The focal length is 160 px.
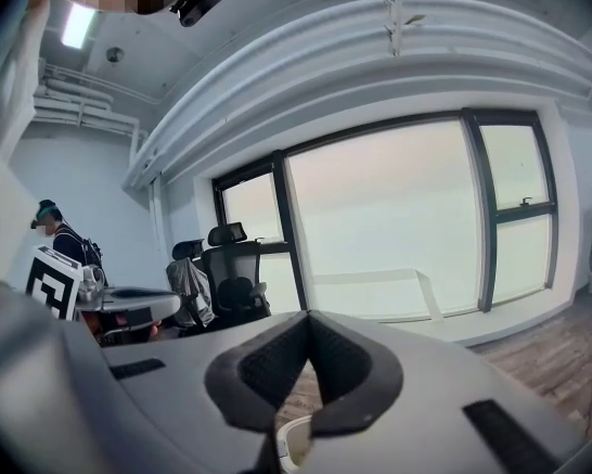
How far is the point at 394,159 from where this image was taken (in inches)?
42.70

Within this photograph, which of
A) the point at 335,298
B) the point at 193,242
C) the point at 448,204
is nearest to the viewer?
the point at 448,204

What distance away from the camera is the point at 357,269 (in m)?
1.354

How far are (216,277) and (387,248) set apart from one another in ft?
4.742

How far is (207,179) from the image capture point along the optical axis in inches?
69.54

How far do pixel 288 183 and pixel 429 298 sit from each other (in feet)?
5.340

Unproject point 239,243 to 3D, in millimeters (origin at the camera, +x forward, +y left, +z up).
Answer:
(1368, 487, -57)

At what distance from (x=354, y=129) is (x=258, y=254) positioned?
1.307 m

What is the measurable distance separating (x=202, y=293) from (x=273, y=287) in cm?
73.5

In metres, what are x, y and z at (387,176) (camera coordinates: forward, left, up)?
(1.129, -0.722, 0.480)

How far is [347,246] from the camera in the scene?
1.361 metres

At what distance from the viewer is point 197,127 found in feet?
3.569

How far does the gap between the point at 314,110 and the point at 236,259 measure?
130.7 cm

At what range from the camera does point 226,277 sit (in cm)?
131.0

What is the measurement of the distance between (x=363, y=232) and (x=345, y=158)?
643 mm

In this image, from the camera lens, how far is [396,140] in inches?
41.20

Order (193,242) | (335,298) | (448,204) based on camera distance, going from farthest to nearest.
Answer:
1. (335,298)
2. (193,242)
3. (448,204)

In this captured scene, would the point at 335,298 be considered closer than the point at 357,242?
No

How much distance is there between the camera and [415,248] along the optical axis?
1.116m

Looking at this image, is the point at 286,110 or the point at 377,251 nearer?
the point at 286,110

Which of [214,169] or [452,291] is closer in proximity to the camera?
[452,291]

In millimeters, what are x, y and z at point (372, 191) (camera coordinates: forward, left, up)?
(1201, -613, 366)

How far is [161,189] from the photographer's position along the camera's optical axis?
1796 millimetres
